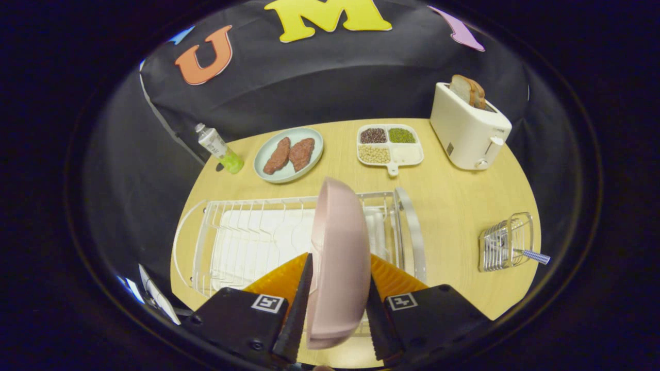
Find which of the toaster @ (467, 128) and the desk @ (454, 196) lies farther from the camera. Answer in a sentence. The farther one is the desk.
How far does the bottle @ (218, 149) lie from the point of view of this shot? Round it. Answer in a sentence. I'd estimate 0.36 m.
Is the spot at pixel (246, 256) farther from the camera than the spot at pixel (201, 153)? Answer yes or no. No
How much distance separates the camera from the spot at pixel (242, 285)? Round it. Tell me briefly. Estimated at 0.26 m.
